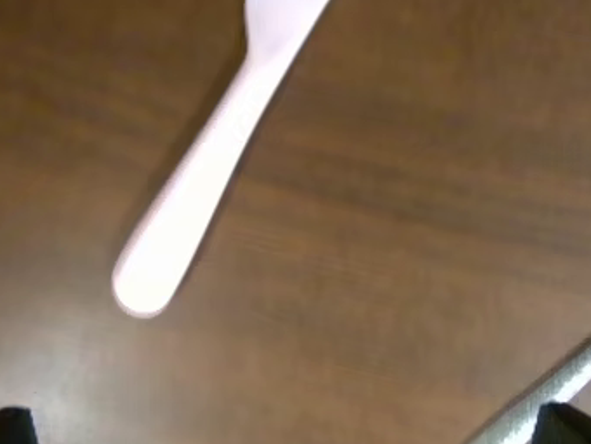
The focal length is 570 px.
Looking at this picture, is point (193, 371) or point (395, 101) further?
point (193, 371)

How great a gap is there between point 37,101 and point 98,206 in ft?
0.13

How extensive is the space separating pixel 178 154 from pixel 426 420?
0.409 feet

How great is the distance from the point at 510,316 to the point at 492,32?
3.45 inches

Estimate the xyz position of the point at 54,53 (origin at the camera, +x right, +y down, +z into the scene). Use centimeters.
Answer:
(-8.0, -5.6, 18.6)

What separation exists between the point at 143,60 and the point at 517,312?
0.14 meters

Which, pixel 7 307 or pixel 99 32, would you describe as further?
pixel 7 307

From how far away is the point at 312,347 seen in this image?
19.5 centimetres

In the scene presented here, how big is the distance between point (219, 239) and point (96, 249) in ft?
0.15

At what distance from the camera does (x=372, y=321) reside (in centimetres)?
19.0

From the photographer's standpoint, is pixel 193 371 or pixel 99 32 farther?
pixel 193 371

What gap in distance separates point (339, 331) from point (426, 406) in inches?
1.57

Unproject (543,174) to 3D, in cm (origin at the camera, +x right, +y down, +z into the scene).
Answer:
(7.4, -1.4, 17.0)

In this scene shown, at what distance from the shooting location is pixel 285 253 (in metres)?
0.19

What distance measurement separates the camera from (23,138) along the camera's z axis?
0.20 m

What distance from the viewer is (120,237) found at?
0.648 ft

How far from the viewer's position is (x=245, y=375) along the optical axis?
202 millimetres

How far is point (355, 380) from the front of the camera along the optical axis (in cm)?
19.6

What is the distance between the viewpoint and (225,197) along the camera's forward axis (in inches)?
7.40

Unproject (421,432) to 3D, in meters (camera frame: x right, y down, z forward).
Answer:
(0.044, 0.074, 0.196)

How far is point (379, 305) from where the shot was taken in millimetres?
188
